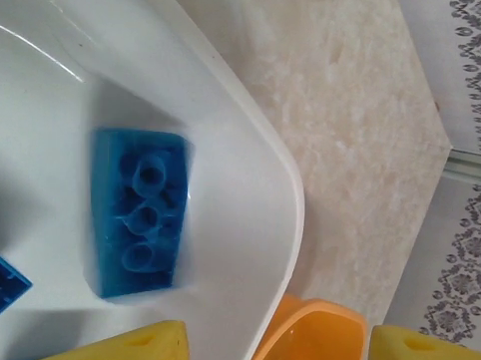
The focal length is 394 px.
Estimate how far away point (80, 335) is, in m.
0.17
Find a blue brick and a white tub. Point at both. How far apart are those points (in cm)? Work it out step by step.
Blue brick: pixel (138, 214), depth: about 15.8 cm
White tub: pixel (264, 155), depth: about 15.0 cm
Offset across the image: about 5.6 cm
Depth offset = 15.8 - 15.0 = 0.8 cm
Total distance = sqrt(offset across the image^2 + depth offset^2) = sqrt(5.6^2 + 0.8^2) = 5.7 cm
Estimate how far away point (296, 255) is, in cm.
17.4
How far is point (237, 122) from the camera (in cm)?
13.7
